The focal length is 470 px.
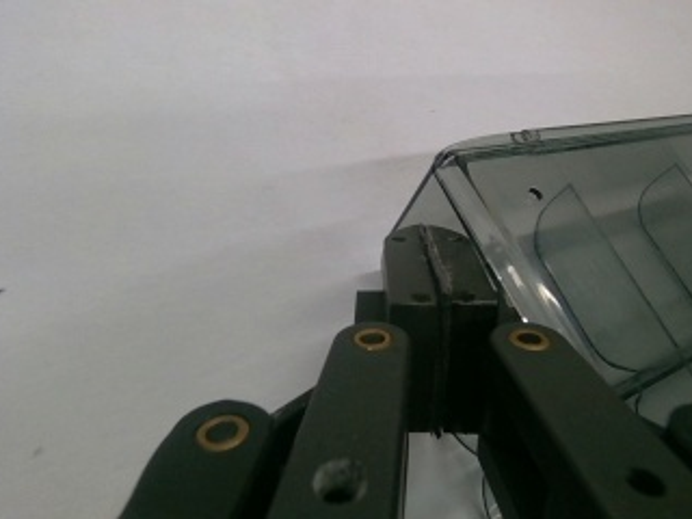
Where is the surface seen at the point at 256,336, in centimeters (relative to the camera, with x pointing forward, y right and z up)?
(12.1, -2.3, -1.9)

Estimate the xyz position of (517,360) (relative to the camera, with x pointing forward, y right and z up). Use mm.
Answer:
(68, 25, -15)

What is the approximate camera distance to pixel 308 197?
14.7cm

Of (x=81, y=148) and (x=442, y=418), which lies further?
(x=81, y=148)

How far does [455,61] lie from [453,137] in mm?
50

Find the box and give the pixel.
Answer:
(673, 249)

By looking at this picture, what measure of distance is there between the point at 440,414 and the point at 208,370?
0.058 metres

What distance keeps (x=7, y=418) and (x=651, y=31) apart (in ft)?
1.243

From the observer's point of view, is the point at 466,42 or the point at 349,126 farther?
the point at 466,42

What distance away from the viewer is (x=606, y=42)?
0.266 meters

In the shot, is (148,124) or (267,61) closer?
(148,124)

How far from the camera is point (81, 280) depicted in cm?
11.6

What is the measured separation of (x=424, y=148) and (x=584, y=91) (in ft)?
0.378

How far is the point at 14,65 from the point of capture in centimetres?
14.1

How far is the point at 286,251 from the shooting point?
13.5cm

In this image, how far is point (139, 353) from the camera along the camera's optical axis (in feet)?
0.364

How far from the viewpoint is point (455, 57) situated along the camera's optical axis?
0.211 metres

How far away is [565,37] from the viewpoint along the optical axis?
252 millimetres
